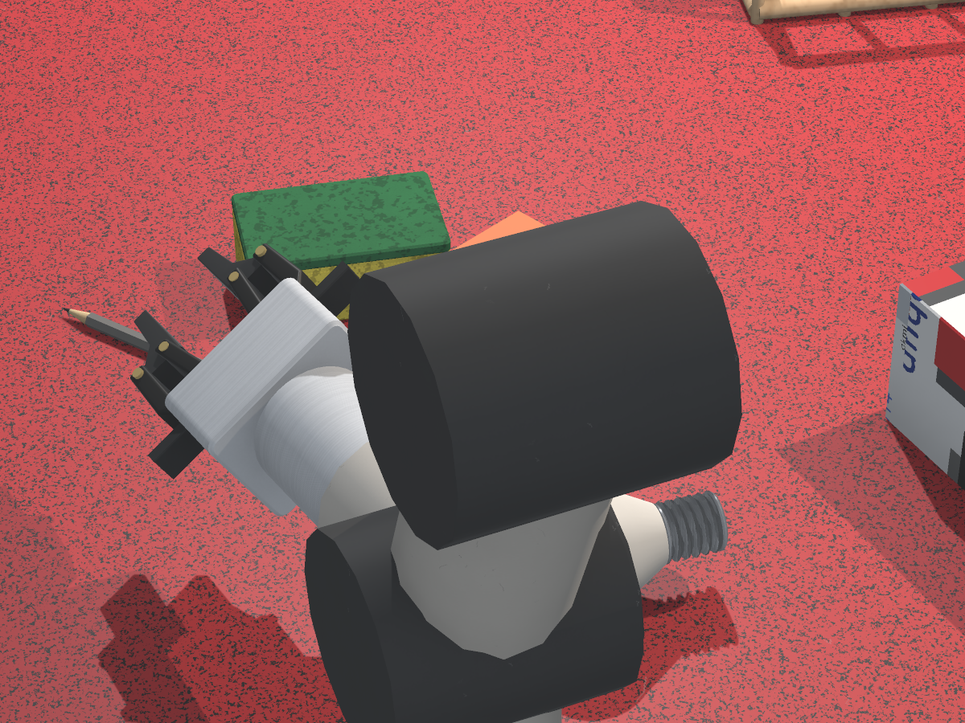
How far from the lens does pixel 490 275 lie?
2.417ft

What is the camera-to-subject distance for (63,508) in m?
1.172

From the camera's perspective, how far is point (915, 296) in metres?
1.164

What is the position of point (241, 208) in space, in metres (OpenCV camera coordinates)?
(-0.112, -0.071, 1.282)

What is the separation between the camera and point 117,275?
1.306m

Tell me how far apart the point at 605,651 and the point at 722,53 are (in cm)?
65.5

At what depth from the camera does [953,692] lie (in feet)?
3.549

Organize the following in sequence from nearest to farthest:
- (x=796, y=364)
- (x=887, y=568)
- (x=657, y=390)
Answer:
1. (x=657, y=390)
2. (x=887, y=568)
3. (x=796, y=364)

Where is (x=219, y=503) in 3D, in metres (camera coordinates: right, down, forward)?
(-0.112, 0.060, 1.174)

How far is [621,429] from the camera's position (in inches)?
28.98

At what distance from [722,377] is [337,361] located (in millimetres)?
338

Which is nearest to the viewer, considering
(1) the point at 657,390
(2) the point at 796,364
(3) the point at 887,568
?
(1) the point at 657,390

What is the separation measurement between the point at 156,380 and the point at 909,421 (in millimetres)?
330

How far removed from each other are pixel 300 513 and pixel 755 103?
1.271 feet

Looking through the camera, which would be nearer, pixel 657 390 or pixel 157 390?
pixel 657 390

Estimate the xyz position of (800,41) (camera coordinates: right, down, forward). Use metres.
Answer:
(0.169, -0.170, 1.469)

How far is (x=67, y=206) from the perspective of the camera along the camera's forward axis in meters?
1.351

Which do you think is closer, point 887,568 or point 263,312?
point 263,312

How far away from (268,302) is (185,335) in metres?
0.203

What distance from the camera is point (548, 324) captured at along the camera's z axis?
2.389 ft

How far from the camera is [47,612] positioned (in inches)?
44.15

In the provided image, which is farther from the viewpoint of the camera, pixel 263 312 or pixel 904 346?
pixel 904 346

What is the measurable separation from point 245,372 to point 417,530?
303 millimetres
